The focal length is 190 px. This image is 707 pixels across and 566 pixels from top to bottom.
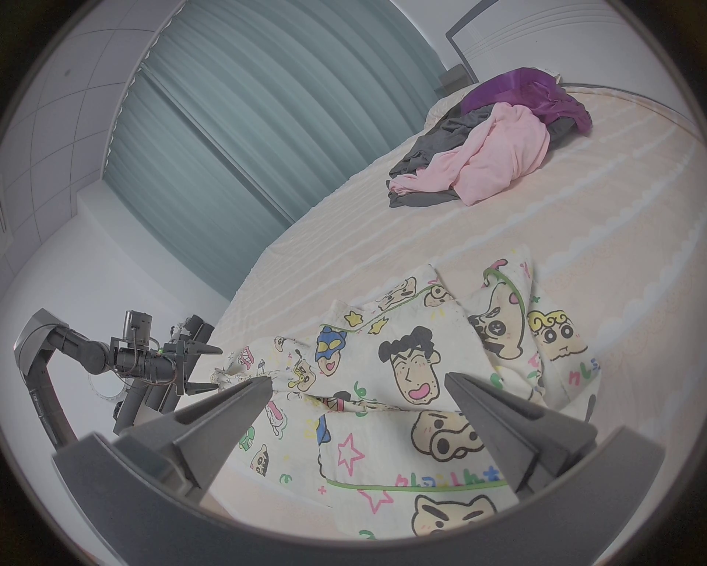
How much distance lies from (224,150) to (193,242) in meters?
1.10

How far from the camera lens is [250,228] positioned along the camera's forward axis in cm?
163.3

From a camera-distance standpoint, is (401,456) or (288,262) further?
(288,262)

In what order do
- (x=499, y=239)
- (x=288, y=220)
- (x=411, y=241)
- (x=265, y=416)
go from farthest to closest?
(x=288, y=220)
(x=411, y=241)
(x=265, y=416)
(x=499, y=239)

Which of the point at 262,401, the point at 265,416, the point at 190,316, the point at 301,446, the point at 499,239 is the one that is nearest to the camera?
the point at 262,401

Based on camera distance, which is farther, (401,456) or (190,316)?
(190,316)

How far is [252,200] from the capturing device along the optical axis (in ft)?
4.81

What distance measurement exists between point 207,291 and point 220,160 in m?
1.68

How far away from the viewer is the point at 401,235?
0.996 ft

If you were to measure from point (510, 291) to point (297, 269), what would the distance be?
1.726ft

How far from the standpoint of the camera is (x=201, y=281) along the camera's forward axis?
2104mm

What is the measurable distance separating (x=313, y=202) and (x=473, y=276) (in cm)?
156.2

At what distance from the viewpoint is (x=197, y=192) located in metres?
1.38

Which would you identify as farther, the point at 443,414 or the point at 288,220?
the point at 288,220

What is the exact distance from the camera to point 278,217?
159.2 centimetres

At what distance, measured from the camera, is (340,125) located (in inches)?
44.52

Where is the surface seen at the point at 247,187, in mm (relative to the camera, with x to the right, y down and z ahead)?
(-906, -826, 1408)

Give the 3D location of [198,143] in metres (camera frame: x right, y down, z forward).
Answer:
(-1.304, -1.184, 1.100)

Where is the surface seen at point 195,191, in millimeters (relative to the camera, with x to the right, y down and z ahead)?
(-1476, -865, 1368)

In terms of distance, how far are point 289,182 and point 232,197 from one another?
0.56m

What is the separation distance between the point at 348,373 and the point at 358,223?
1.263ft

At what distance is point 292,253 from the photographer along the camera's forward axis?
73.8cm

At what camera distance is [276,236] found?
1.69m
